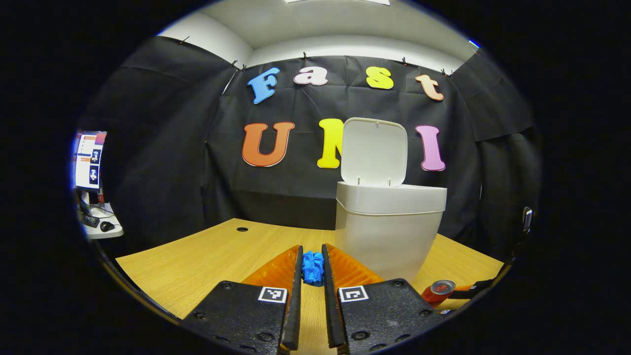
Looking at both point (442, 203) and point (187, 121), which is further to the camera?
point (187, 121)

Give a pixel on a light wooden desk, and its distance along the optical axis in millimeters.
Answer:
(206, 261), 295 millimeters

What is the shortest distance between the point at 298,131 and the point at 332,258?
77.3 centimetres

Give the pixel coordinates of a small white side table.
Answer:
(105,229)

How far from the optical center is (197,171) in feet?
2.436

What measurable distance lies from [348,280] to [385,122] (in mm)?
396

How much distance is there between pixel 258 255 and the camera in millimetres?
395

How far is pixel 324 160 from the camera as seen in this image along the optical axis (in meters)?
0.762

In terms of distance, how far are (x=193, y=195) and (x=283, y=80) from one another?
0.975 metres

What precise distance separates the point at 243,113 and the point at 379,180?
87.7 cm

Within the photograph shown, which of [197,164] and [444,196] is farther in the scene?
[197,164]

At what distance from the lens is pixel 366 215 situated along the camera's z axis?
7.73 inches

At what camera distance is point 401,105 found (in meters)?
0.723

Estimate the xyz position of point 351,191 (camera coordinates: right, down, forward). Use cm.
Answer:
(5.1, 1.7, 21.1)

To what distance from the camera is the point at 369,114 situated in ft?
2.473

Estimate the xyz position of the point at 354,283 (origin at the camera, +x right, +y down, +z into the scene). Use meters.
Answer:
(0.026, 0.074, 0.078)

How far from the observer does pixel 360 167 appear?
1.230ft

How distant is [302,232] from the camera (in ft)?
2.065

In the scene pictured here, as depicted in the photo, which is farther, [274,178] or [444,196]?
[274,178]

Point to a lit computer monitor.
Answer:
(89, 160)
